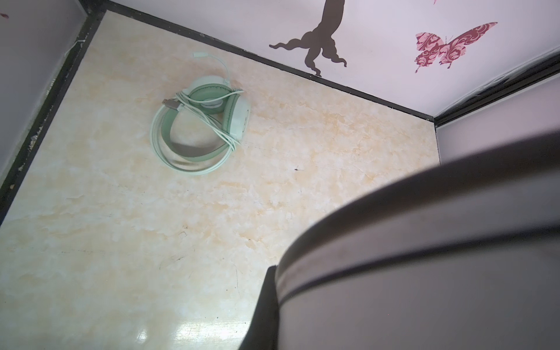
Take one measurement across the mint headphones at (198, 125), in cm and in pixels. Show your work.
Actual size ≈ 22.9 cm
Edge pixels: (172, 168), (229, 78)
Size in pixels = √((229 − 172)² + (168 − 78)²) = 107 px
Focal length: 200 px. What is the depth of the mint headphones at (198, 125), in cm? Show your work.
Distance = focal length × actual size / size in pixels = 200 × 22.9 / 107 = 42.8 cm
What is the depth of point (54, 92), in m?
0.42
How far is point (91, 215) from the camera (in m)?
0.38
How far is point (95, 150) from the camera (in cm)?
40.5
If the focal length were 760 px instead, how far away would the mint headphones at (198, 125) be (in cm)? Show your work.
Distance = focal length × actual size / size in pixels = 760 × 22.9 / 107 = 162.7 cm
